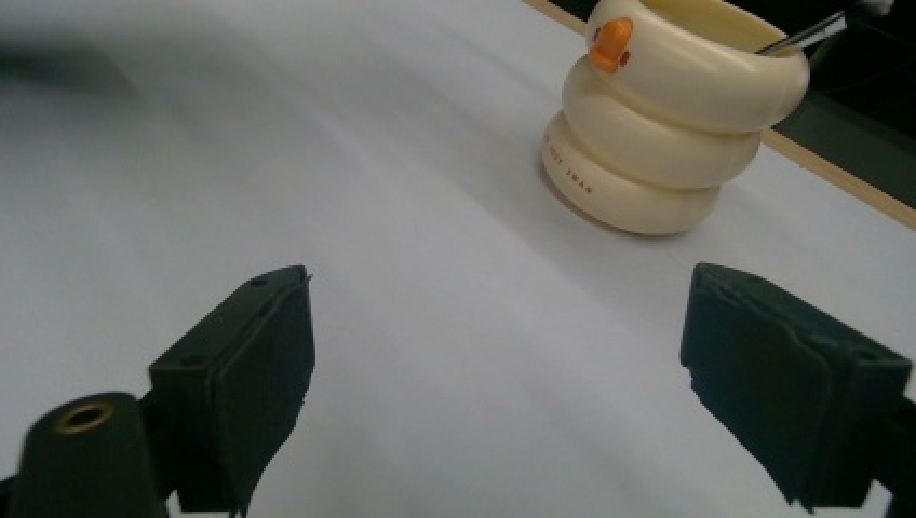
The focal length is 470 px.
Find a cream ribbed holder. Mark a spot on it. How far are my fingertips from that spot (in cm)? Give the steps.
Where the fingertips would meet: pixel (494, 286), depth: about 11.2 cm
Cream ribbed holder: pixel (675, 96), depth: about 19.6 cm
Forward = object depth - fingertip depth = 19.6 - 11.2 = 8.4 cm
Right of the fingertips: about 8.3 cm
Down from the fingertips: about -7.5 cm
Total distance = sqrt(forward^2 + right^2 + down^2) = sqrt(8.4^2 + 8.3^2 + (-7.5)^2) = 14.0 cm
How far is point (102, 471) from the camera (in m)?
0.05
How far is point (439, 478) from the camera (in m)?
0.15
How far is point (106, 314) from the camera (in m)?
0.16
